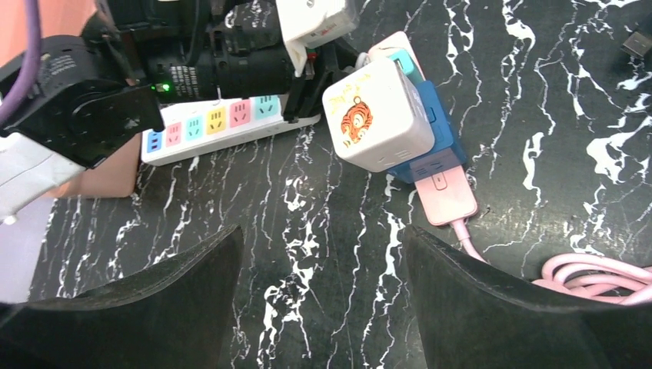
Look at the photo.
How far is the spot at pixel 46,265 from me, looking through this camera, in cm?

About 64.6 cm

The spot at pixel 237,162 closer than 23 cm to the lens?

No

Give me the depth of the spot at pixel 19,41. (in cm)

About 41.2 cm

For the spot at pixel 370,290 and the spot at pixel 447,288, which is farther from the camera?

The spot at pixel 370,290

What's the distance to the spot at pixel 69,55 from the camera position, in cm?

About 21.6 cm

